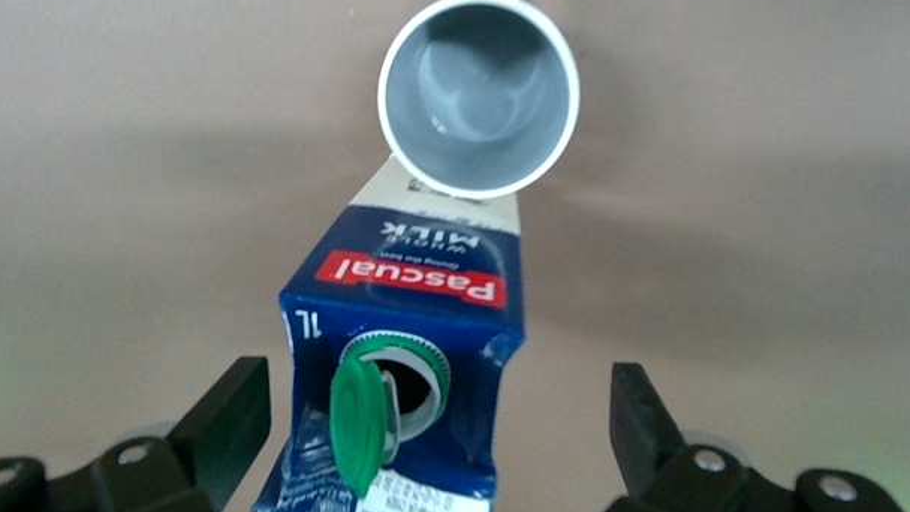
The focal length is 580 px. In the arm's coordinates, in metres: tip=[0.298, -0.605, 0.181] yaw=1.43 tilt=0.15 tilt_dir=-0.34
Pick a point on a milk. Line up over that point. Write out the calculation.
Milk: at (407, 385)
Going straight down, the gripper lands at: (441, 393)
Error right in the image ≈ -0.008 m
Error up in the image ≈ 0.008 m
Image right, in the arm's axes = (cos(yaw), sin(yaw)) = (cos(1.43), sin(1.43)) = (0.140, 0.990)
Image up, in the arm's axes = (-sin(yaw), cos(yaw)) = (-0.990, 0.140)
Move = error right × image right + error up × image up = -0.008 × (0.140, 0.990) + 0.008 × (-0.990, 0.140) = (-0.009, -0.007) m
Goal = tip + move = (0.298, -0.605) + (-0.009, -0.007) = (0.289, -0.612) m
Length of the move = √((-0.009)² + (-0.007)²) = 0.011 m
Lined up before moving (within 0.02 m)? 0.011 < 0.02, so yes
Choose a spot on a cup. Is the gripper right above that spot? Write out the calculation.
Cup: at (478, 93)
Going straight down, the gripper lands at: (441, 393)
Error right in the image ≈ 0.007 m
Error up in the image ≈ 0.067 m
Image right, in the arm's axes = (cos(yaw), sin(yaw)) = (cos(1.43), sin(1.43)) = (0.140, 0.990)
Image up, in the arm's axes = (-sin(yaw), cos(yaw)) = (-0.990, 0.140)
Move = error right × image right + error up × image up = 0.007 × (0.140, 0.990) + 0.067 × (-0.990, 0.140) = (-0.065, 0.016) m
Goal = tip + move = (0.298, -0.605) + (-0.065, 0.016) = (0.233, -0.589) m
Length of the move = √((-0.065)² + 0.016²) = 0.067 m
Lined up (within 0.02 m)? 0.067 ≥ 0.02, so no
